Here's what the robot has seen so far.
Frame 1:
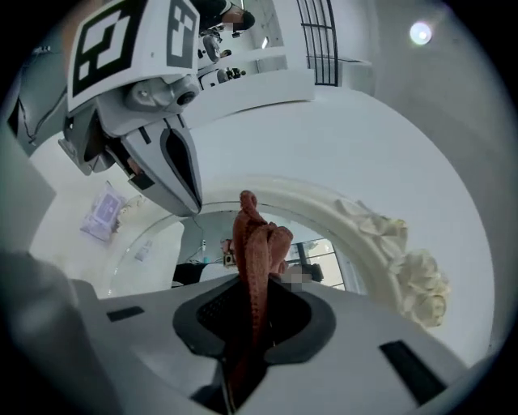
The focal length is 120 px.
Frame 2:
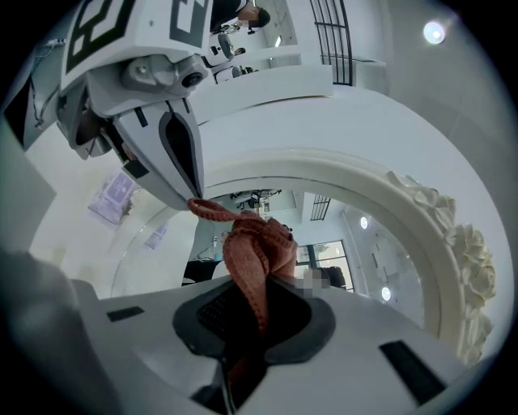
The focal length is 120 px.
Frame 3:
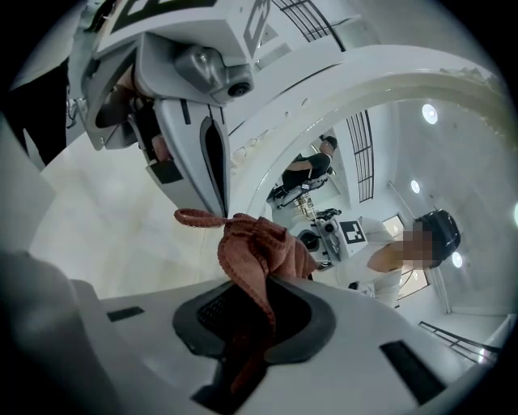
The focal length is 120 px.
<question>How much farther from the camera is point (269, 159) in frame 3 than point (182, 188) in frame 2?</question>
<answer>14.1 centimeters</answer>
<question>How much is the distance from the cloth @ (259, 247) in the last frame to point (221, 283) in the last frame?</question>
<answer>About 4.1 centimeters</answer>
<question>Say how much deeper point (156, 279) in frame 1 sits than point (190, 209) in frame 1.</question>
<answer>About 30.7 centimeters</answer>
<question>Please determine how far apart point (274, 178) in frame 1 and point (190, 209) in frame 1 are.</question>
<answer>About 14.2 centimeters</answer>
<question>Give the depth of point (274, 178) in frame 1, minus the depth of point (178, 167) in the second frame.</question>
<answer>11.5 centimeters</answer>
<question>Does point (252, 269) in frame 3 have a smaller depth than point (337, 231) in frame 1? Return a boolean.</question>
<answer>True</answer>
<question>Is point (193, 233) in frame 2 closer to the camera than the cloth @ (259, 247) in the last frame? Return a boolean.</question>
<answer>False</answer>
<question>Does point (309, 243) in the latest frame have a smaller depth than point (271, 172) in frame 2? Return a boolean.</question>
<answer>False</answer>
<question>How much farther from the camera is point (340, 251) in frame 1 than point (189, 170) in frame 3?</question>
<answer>9.6 centimeters</answer>
